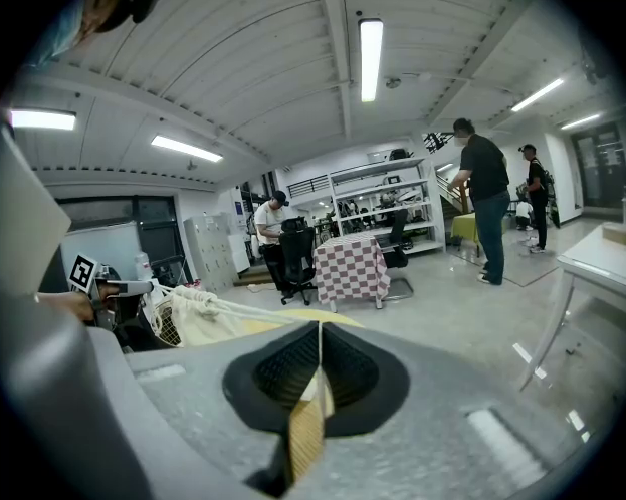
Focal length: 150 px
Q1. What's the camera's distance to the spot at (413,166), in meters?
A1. About 2.559 meters.

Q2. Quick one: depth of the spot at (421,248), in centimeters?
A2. About 251.3 centimeters.

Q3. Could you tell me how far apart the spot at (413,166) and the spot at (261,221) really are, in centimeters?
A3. About 315.8 centimeters.

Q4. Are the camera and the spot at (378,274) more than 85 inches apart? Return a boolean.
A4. False

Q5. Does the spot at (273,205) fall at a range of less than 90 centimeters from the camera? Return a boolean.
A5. False

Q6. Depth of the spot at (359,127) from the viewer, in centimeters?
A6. About 260.6 centimeters.

